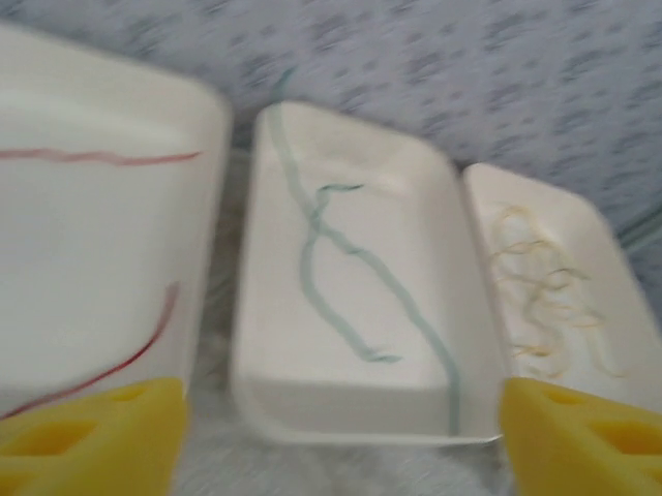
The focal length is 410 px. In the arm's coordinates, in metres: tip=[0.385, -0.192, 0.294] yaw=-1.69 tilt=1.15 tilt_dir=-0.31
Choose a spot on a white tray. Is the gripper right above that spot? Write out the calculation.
White tray: pixel (107, 229)
Going straight down, the gripper lands: below the picture
Error right in the picture ≈ -0.127 m
Error up in the picture ≈ 0.215 m
Picture right, in the arm's axes = (cos(yaw), sin(yaw)) = (cos(-1.69), sin(-1.69)) = (-0.119, -0.993)
Picture up, in the arm's axes = (-sin(yaw), cos(yaw)) = (0.993, -0.119)
Move = error right · picture right + error up · picture up = -0.127 · (-0.119, -0.993) + 0.215 · (0.993, -0.119) = (0.229, 0.101) m
New position = tip + move = (0.385, -0.192) + (0.229, 0.101) = (0.614, -0.091) m
Length of the move = √(0.229² + 0.101²) = 0.250 m
Lined up (within 0.02 m)? 0.250 ≥ 0.02, so no
